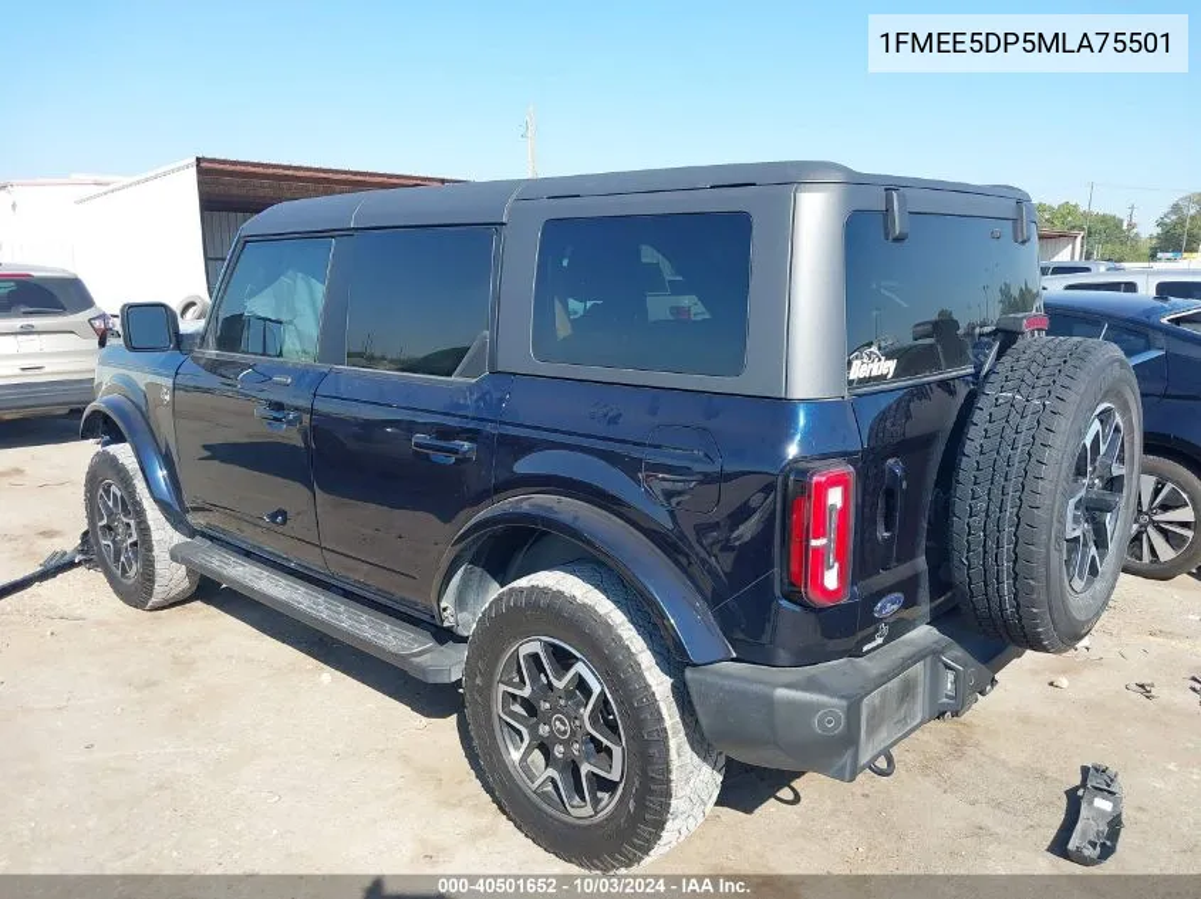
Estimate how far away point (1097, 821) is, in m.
2.986
